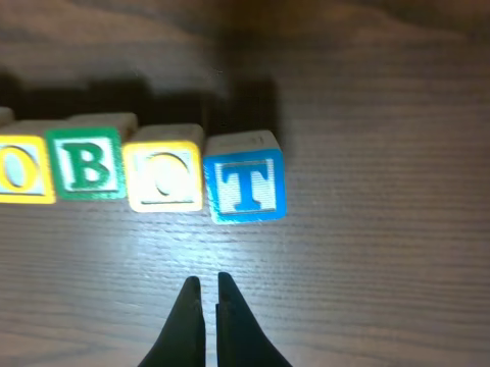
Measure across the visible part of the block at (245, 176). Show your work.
Actual size ≈ 3.0 cm
Endpoints: (206, 181), (283, 173)
Size in the image = √((283 - 206)² + (181 - 173)²) = 77 px
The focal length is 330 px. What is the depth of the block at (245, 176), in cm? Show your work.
Depth = focal length · actual size / size in the image = 330 · 3.0 / 77 = 12.9 cm
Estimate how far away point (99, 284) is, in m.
0.192
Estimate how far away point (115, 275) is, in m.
0.188
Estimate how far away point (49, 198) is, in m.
0.139
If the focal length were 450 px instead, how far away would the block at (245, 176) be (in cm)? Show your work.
Depth = focal length · actual size / size in the image = 450 · 3.0 / 77 = 17.5 cm
